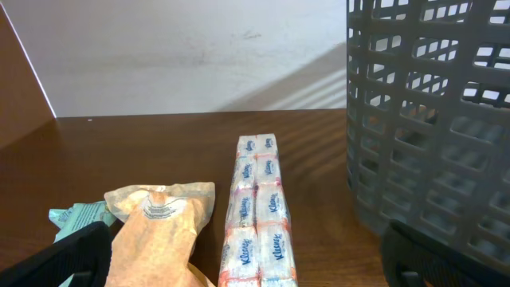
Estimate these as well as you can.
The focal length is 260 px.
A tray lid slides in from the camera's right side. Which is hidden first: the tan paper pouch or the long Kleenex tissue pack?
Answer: The long Kleenex tissue pack.
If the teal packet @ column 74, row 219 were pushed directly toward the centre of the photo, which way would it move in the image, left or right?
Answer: Right.
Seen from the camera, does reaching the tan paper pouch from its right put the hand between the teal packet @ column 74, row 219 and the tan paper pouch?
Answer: No.
